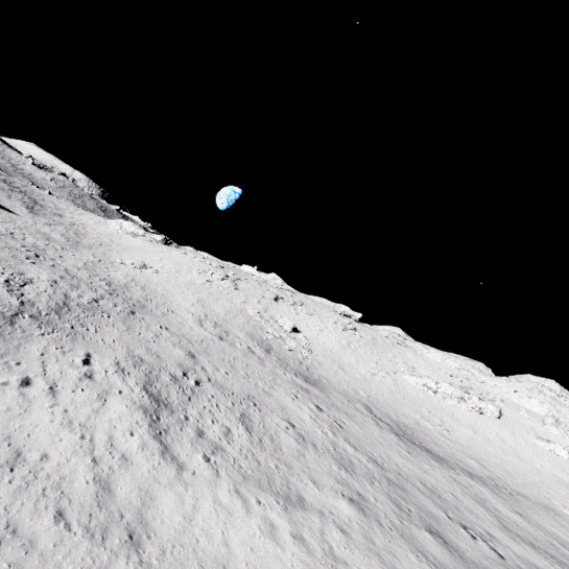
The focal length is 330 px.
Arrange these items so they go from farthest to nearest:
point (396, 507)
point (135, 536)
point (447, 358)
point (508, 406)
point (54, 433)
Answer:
point (447, 358) > point (508, 406) > point (396, 507) > point (54, 433) > point (135, 536)

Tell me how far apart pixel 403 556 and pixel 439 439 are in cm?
2482

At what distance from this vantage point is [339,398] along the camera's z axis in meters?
31.3

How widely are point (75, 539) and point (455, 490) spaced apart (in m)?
22.4

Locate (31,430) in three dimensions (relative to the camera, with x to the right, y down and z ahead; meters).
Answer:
(-8.34, 4.84, 10.47)

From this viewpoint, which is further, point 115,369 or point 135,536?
point 115,369

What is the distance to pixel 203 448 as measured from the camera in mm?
13844

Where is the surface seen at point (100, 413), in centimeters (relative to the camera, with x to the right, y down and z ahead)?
(-736, 520, 1284)

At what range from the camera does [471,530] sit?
1672 centimetres

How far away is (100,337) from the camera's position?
1885 cm

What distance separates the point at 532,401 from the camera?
5128 centimetres

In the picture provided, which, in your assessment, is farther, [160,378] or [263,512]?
[160,378]

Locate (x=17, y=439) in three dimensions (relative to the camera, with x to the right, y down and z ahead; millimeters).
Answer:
(-8364, 4850, 9895)

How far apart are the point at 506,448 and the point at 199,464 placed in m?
39.0

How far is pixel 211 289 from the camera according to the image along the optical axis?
46.3 m

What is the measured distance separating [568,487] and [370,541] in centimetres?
3404

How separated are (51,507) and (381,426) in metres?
26.1

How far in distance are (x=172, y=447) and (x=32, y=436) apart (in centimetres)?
486

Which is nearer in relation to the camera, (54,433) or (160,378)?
(54,433)

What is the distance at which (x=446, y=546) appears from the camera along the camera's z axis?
14.3 metres

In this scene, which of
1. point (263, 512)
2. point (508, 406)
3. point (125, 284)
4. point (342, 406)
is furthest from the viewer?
point (508, 406)

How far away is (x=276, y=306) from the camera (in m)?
50.9

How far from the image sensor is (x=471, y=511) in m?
19.4
